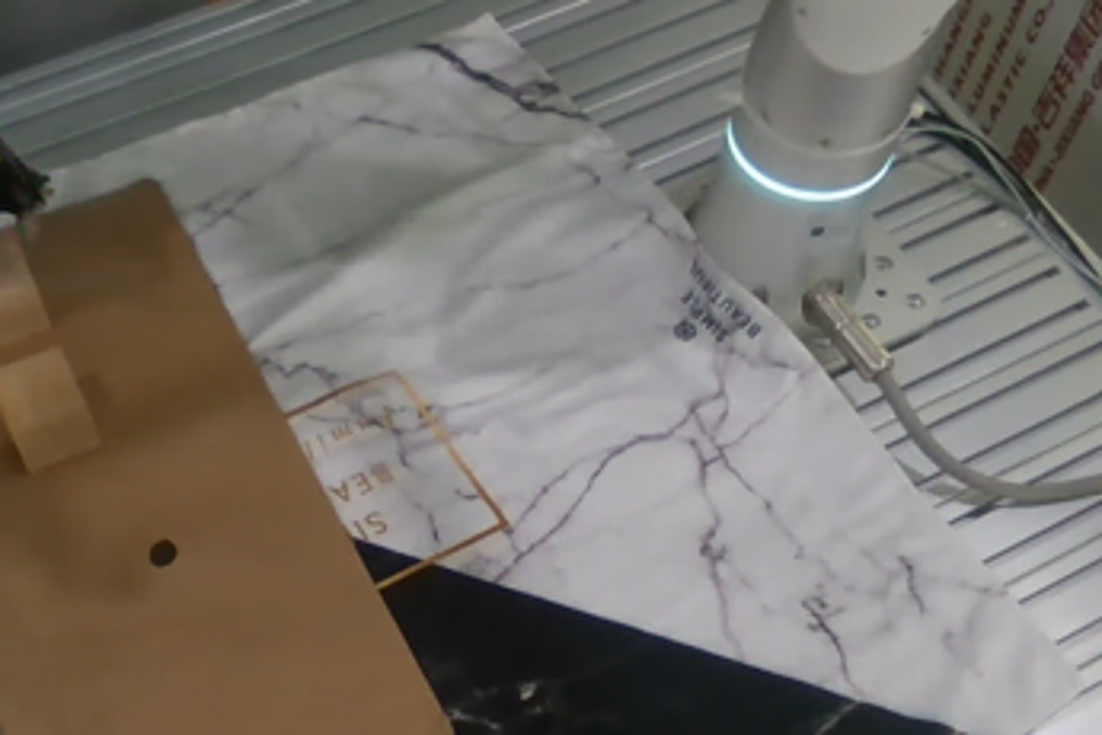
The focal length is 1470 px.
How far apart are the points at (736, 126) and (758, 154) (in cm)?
3.2
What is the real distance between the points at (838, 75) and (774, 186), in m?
0.12
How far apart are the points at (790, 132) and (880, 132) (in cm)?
6.2
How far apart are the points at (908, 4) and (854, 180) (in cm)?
17.0
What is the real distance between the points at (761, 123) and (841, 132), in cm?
5.9
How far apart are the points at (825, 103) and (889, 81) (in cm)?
4.3
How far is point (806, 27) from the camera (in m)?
0.96
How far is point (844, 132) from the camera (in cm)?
102.2
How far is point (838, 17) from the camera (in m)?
0.94
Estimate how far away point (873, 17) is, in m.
0.93
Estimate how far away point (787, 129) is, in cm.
103.6
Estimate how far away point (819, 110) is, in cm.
100.9
